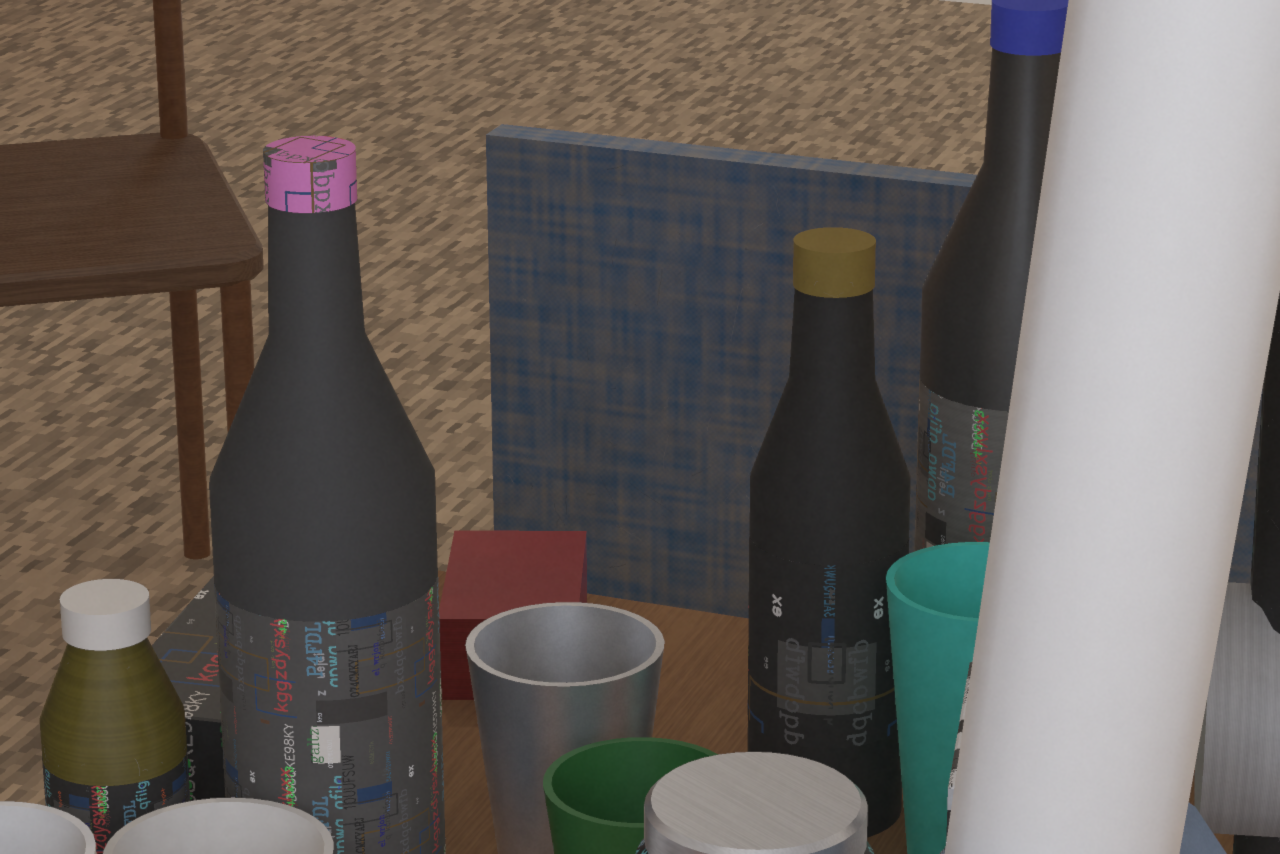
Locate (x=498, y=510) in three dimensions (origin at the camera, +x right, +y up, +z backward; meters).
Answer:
(-0.073, -0.043, -1.749)

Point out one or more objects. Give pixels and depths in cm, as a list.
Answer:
- cup [555, 711]: 121.9 cm

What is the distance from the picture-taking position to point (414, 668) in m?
1.15

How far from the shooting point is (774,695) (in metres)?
1.28

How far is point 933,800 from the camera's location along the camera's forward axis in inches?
49.22

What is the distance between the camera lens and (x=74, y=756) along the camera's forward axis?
1.15m

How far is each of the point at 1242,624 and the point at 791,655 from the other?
23.8cm

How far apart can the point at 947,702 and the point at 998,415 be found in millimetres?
132

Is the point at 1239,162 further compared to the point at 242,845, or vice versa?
the point at 242,845

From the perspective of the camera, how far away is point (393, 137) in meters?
5.04

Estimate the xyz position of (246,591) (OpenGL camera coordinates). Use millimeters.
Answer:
(-131, -55, -1131)

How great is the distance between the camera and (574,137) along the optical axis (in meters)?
1.67

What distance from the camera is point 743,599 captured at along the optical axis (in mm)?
1715

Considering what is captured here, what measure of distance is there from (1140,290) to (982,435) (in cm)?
48.2

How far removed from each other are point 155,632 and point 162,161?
47.3cm

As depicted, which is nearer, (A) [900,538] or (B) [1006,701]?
(B) [1006,701]

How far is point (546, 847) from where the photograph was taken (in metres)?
1.25

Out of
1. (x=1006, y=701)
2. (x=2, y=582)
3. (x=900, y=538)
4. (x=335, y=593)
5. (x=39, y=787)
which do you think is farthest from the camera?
(x=2, y=582)
